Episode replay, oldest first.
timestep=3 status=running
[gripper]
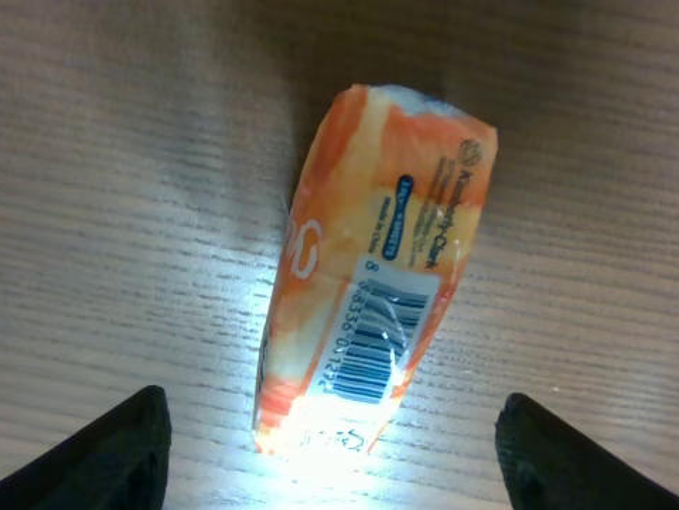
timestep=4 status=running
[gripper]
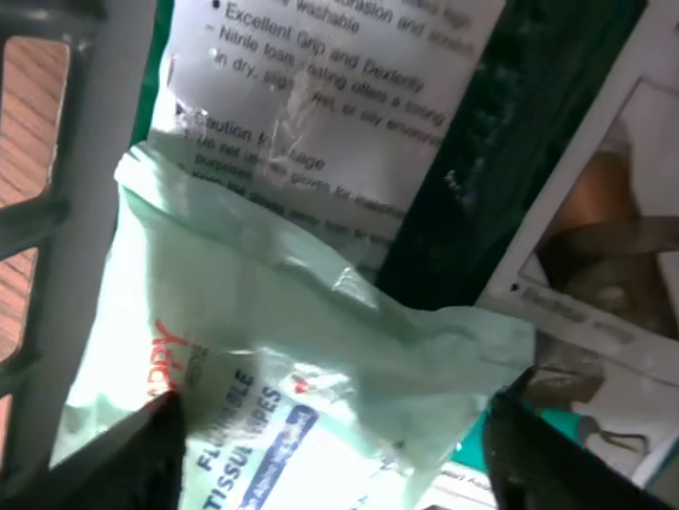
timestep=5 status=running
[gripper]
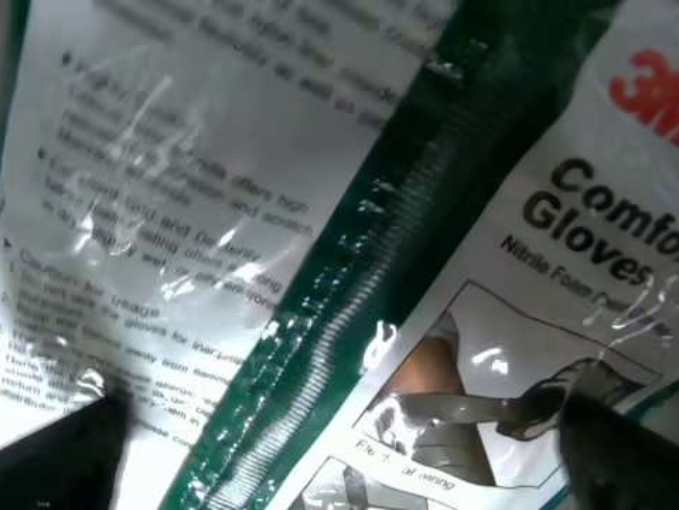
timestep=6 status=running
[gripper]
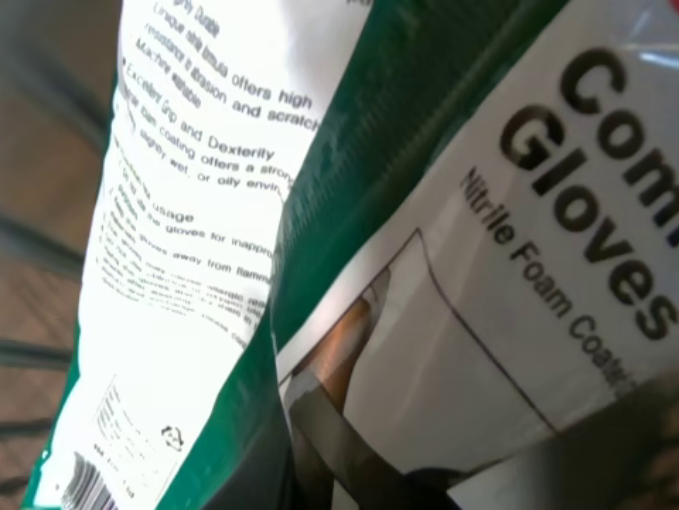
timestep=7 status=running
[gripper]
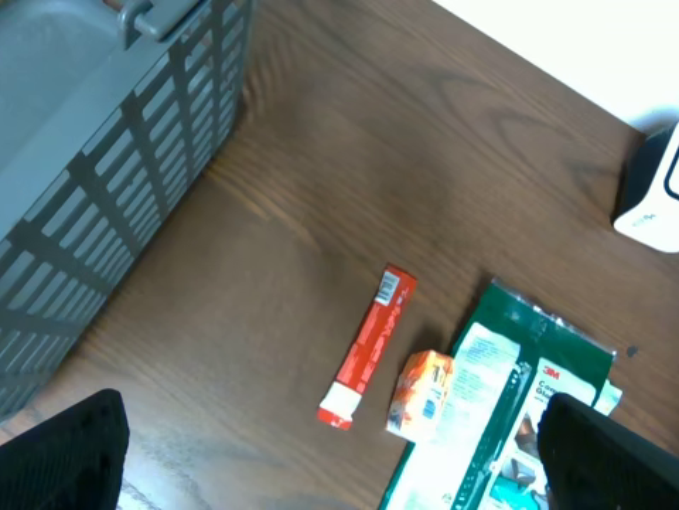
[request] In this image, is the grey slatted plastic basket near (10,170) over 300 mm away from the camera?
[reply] no
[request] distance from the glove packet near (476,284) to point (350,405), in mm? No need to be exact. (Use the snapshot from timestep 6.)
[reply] 34 mm
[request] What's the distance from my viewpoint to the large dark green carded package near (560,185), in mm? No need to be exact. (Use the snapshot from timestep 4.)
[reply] 86 mm
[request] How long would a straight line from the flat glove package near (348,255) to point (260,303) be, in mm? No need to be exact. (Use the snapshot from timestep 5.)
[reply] 19 mm
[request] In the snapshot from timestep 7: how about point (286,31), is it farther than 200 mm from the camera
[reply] yes
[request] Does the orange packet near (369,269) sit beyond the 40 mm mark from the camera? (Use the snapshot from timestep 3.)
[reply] yes
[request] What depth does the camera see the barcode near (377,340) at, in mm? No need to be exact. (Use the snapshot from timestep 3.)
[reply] 83 mm
